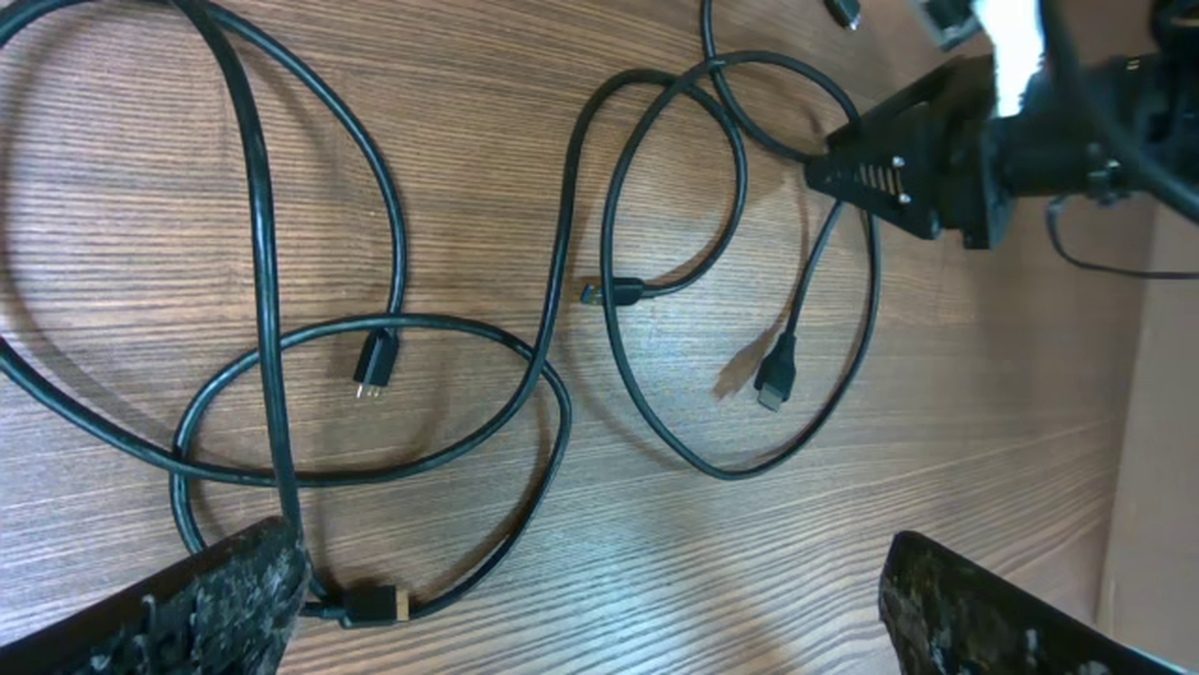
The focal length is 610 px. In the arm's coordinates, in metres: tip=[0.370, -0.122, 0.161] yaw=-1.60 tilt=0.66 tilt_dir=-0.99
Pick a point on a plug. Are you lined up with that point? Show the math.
Plug: pixel (776, 374)
Where the gripper would land if it went straight down: (365, 387)
Offset right in the image ≈ 0.235 m
Offset up in the image ≈ -0.012 m, after correcting for the viewing angle (in raw pixels, the point is above the landing spot)
Image right, in the arm's axes = (cos(yaw), sin(yaw)) = (cos(-1.60), sin(-1.60)) = (-0.029, -1.000)
Image up, in the arm's axes = (-sin(yaw), cos(yaw)) = (1.000, -0.029)
Move = offset right × image right + offset up × image up = 0.235 × (-0.029, -1.000) + (-0.012) × (1.000, -0.029) = (-0.019, -0.235) m
Goal = tip + move = (0.370, -0.122) + (-0.019, -0.235) = (0.351, -0.357) m
Distance to move = √((-0.019)² + (-0.235)²) = 0.236 m
Lined up (within 0.02 m)? 0.236 ≥ 0.02, so no
